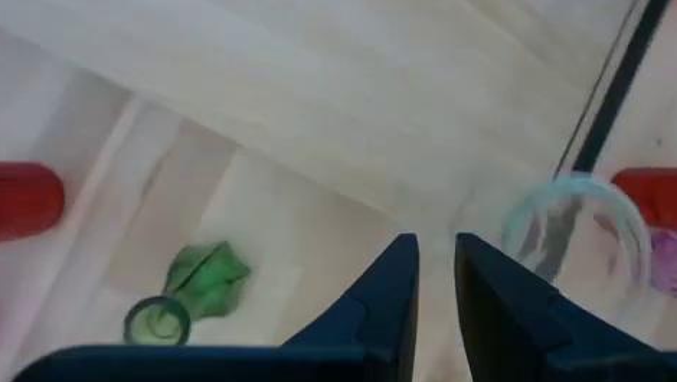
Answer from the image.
the spot at (404, 159) depth (from camera)	259 mm.
distance from the spot at (192, 183) to the spot at (404, 159)	211 mm.
extra depth of the spot at (192, 183) over the spot at (516, 237)	140 mm.
the spot at (343, 51) distance from lens	255 mm.
the spot at (222, 131) depth estimate	256 mm.
the spot at (48, 238) depth (from camera)	398 mm.
camera range to the spot at (370, 333)	62 mm.
